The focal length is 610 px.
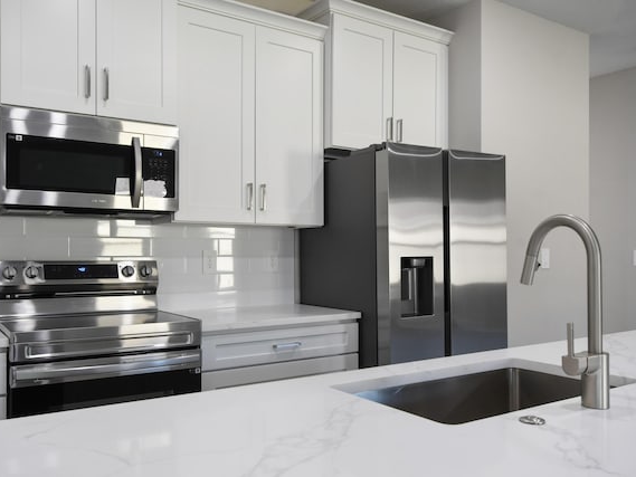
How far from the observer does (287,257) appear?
3.46 m

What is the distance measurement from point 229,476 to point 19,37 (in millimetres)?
2129

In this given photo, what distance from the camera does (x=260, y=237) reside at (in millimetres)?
3356

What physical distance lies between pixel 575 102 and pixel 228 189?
8.37ft

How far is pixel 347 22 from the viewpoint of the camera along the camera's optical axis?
3.27 metres

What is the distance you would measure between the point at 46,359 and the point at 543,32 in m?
3.48

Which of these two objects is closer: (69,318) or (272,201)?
(69,318)

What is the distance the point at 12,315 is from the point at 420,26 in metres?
2.63

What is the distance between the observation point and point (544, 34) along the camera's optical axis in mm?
3949

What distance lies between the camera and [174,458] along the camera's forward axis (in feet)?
2.94

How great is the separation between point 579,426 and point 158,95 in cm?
218

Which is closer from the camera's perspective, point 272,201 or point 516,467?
point 516,467

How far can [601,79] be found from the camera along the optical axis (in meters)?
5.16

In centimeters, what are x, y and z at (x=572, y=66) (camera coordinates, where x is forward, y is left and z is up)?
(410, -170, 115)

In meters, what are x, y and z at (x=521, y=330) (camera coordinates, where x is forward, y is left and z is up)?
(3.74, -1.24, -0.56)

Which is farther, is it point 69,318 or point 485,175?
point 485,175

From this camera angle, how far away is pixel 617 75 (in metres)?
5.03

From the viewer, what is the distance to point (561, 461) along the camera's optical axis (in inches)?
36.1

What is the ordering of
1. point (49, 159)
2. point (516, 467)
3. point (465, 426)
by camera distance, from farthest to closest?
point (49, 159), point (465, 426), point (516, 467)

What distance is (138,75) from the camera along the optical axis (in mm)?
2616

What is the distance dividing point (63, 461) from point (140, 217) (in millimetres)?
2087

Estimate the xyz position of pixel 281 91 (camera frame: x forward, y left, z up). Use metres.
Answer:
(3.12, 0.19, 0.76)

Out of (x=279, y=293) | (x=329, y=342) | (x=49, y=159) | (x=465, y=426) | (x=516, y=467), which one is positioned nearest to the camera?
(x=516, y=467)
